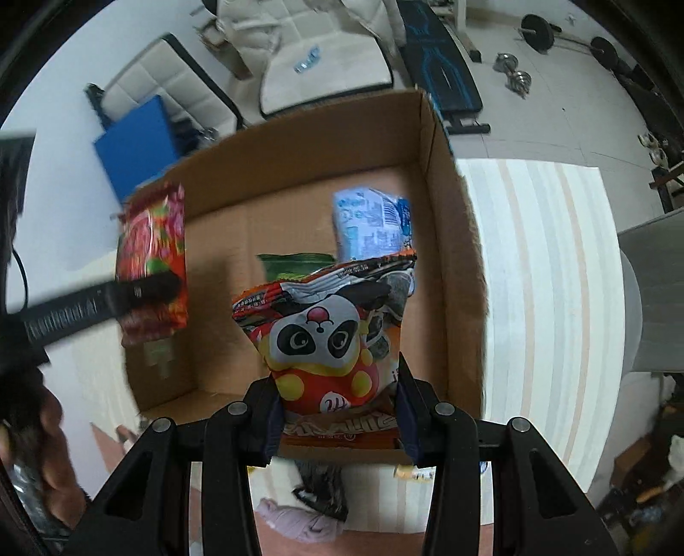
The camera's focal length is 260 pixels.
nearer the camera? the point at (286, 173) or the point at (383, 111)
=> The point at (383, 111)
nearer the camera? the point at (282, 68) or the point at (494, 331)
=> The point at (494, 331)
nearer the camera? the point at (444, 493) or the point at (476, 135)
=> The point at (444, 493)
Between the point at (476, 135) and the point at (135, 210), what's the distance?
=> 114.0cm
